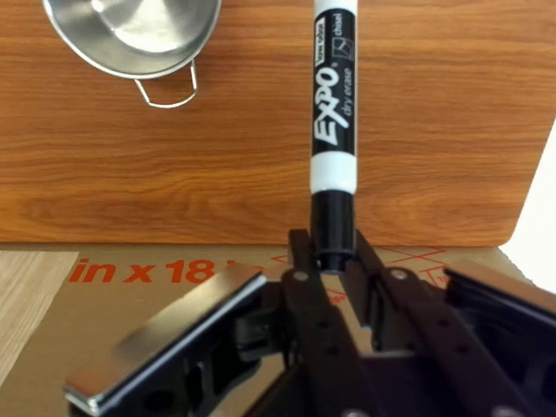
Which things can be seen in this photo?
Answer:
A black and white Expo marker, a silver metal pot with a wire handle, a brown wood-grain surface, cardboard with red-orange printing, and a dark gripper are in view.
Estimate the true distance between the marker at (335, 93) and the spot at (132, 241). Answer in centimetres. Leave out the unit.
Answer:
25.8
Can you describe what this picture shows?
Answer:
A dark gripper is holding a black and white Expo marker in front of a brown wood-grain surface, with a shiny metal pot at the upper left and printed cardboard below.
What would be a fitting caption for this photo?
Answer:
A robot gripper holds an Expo dry erase marker over a wooden surface near a metal pot.
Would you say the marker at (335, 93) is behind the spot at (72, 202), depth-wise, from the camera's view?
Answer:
nope
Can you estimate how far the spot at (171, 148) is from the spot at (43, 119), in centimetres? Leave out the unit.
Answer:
9.7
